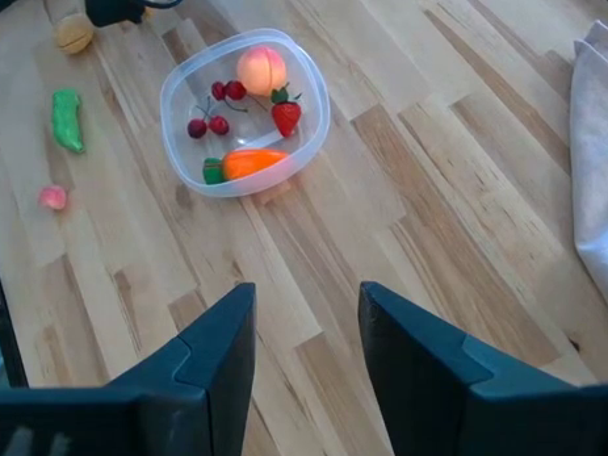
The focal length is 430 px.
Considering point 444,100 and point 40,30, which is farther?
point 40,30

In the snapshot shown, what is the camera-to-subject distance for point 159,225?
0.47 metres

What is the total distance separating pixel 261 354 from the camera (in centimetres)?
41.3

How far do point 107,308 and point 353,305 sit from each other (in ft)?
0.88

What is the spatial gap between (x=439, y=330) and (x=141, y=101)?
533mm

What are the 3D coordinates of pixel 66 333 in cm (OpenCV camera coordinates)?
(-26.5, 11.7, 45.4)

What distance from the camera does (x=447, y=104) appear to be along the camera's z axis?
45.4 centimetres

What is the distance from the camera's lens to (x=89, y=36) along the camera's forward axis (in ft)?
1.82

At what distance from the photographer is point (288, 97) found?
0.47 meters

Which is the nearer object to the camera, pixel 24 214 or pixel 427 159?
pixel 427 159

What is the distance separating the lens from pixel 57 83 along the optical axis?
558mm

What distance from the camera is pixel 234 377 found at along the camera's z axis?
0.247ft

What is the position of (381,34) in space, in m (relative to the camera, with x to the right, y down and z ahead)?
(0.087, -0.219, 0.489)

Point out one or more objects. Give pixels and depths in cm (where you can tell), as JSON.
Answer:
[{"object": "clear round tupperware", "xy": [243, 114]}, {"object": "orange carrot", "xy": [254, 160], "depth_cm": 43.8}]

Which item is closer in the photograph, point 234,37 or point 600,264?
point 600,264

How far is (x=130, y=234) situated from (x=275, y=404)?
0.24 m

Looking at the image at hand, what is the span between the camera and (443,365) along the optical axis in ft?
0.22

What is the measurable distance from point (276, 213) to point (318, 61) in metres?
0.19
